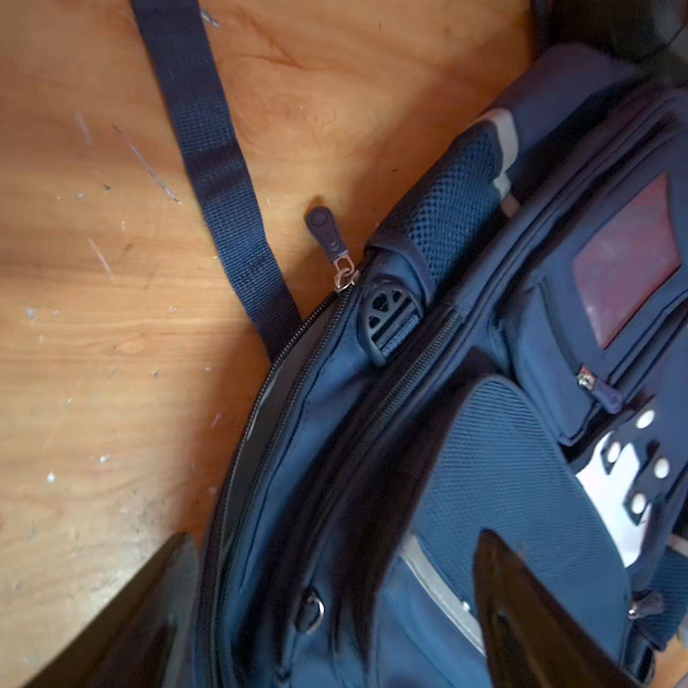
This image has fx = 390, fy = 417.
### What's the depth to the bag at pixel (516,356), in cm?
20

### Give the horizontal offset in the image from the fingertips to the bag at pixel (516,356). (Unit: cm) Positive means right.
10

